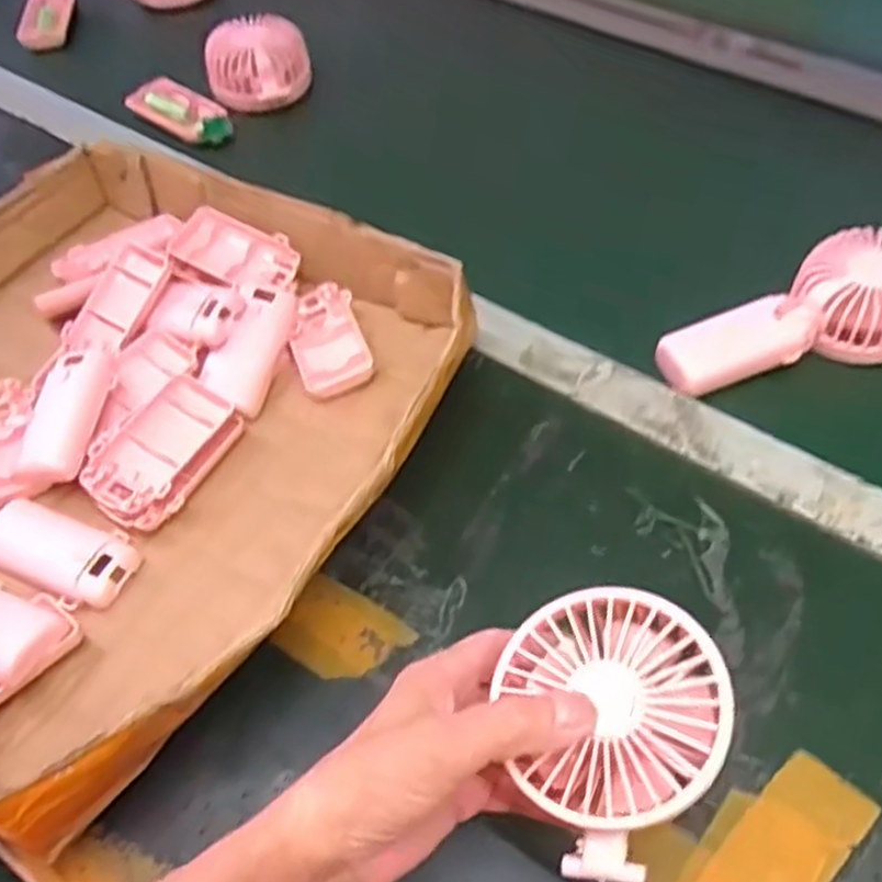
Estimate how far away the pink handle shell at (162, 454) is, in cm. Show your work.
Edges: (219, 396), (107, 518)
Real size: about 9.9 cm
Size in the image = sqrt((219 - 107)^2 + (518 - 396)^2) = 166 px
Focal length: about 830 px
Distance from the camera = focal length * real size / size in the image = 830 * 9.9 / 166 = 49.5 cm
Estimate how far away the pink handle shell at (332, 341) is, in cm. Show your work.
Edges: (309, 291), (344, 394)
Real size: about 7.2 cm
Size in the image = sqrt((344 - 309)^2 + (394 - 291)^2) = 109 px
Distance from the camera = focal length * real size / size in the image = 830 * 7.2 / 109 = 54.8 cm
